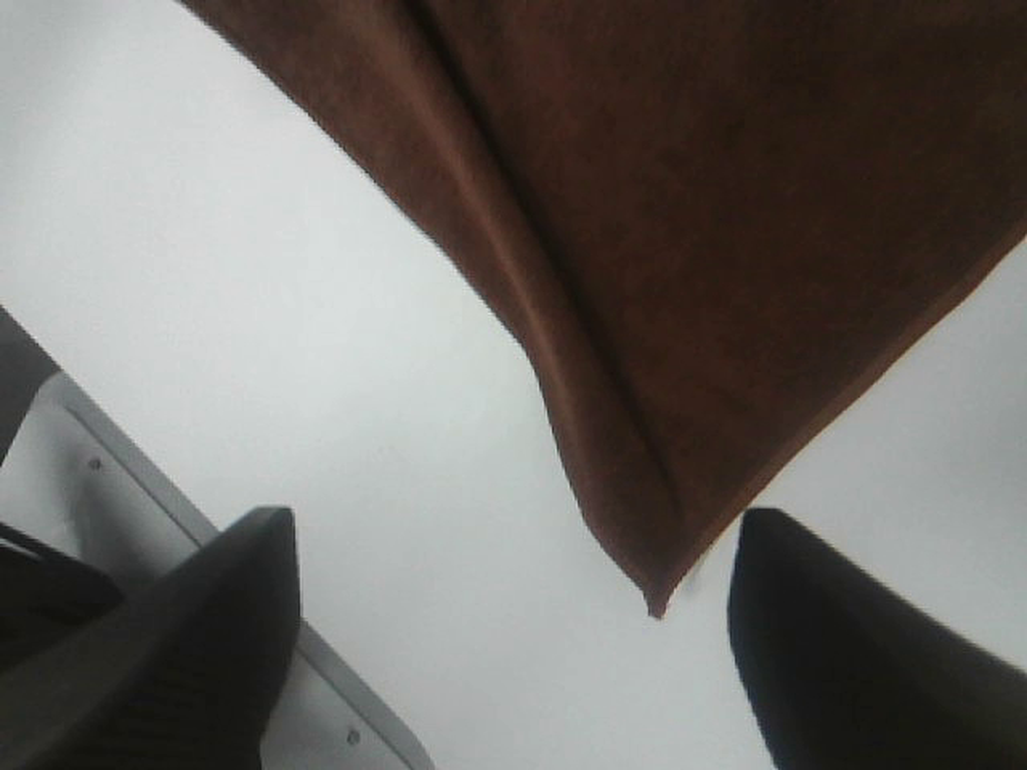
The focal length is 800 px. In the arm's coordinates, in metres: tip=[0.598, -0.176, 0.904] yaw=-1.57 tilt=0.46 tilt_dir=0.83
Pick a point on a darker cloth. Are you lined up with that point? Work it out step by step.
Darker cloth: at (790, 247)
Spot straight below the gripper: (644, 441)
Gap right in the image ≈ 0.038 m
Gap up in the image ≈ 0.055 m
Image right, in the arm's axes = (cos(yaw), sin(yaw)) = (cos(-1.57), sin(-1.57)) = (0.001, -1.000)
Image up, in the arm's axes = (-sin(yaw), cos(yaw)) = (1.000, 0.001)
Move = gap right · image right + gap up · image up = 0.038 · (0.001, -1.000) + 0.055 · (1.000, 0.001) = (0.055, -0.038) m
Goal = tip + move = (0.598, -0.176) + (0.055, -0.038) = (0.653, -0.214) m
Distance to move = √(0.055² + (-0.038)²) = 0.067 m
Lined up (within 0.02 m)? 0.067 ≥ 0.02, so no
